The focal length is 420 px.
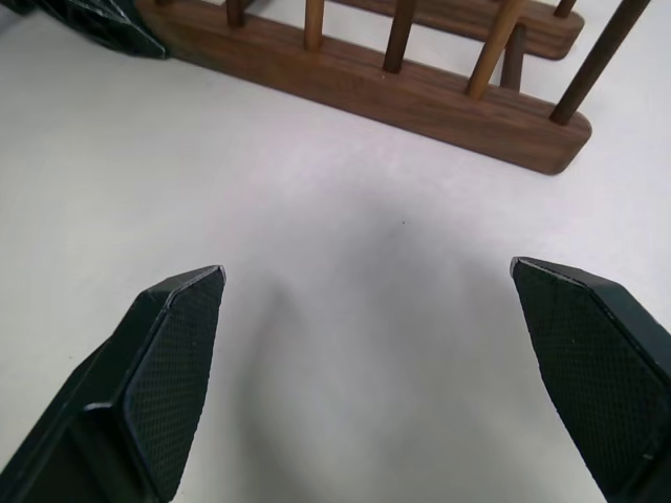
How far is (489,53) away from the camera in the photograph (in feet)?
0.48

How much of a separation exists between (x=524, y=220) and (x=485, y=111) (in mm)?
44

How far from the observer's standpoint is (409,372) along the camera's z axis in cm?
11.9

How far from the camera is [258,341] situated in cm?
12.2

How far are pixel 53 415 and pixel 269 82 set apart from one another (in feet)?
0.53

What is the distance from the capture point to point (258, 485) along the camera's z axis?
0.10 metres

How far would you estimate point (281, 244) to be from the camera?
0.464 feet

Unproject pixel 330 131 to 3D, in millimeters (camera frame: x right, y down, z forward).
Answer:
(0, -50, 174)

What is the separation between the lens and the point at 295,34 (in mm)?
177

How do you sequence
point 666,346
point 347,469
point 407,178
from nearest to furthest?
point 666,346 < point 347,469 < point 407,178

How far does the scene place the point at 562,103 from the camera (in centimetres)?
14.9

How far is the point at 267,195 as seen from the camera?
15.3cm

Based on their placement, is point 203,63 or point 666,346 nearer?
point 666,346

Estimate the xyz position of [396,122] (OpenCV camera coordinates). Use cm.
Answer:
(2.8, -5.5, 17.4)

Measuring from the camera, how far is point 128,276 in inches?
5.15

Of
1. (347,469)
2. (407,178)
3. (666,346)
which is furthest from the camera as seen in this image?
(407,178)

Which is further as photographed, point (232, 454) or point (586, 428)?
point (232, 454)

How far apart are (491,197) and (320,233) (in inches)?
2.70

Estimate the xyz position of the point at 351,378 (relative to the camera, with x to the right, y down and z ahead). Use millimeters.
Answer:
(6, 37, 118)

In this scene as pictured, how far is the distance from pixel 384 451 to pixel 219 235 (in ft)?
0.28

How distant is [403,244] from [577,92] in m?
0.08

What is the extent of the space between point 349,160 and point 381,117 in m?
0.03

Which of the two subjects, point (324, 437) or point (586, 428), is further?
point (324, 437)
